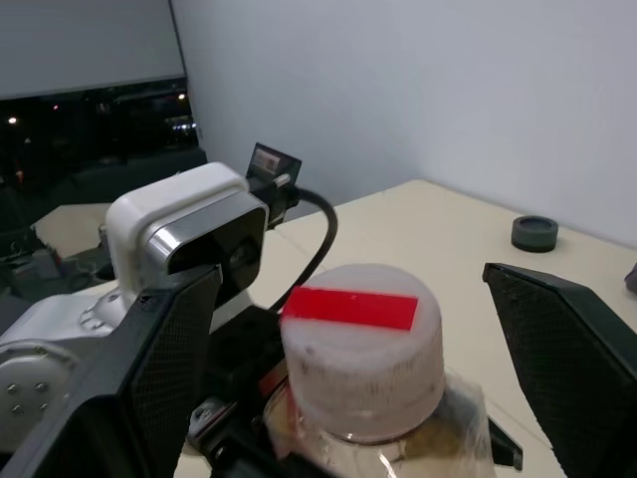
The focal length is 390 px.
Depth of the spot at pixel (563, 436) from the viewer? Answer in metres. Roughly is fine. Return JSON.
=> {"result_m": 0.07}
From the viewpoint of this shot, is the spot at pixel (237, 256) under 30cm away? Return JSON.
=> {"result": true}
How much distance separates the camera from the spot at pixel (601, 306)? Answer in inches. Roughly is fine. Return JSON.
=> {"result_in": 3}
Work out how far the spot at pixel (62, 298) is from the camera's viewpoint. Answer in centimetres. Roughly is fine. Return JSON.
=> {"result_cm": 22}
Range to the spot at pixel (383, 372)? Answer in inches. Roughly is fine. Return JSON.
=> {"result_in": 3}
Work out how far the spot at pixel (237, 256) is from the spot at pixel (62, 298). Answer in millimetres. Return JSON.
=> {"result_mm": 143}
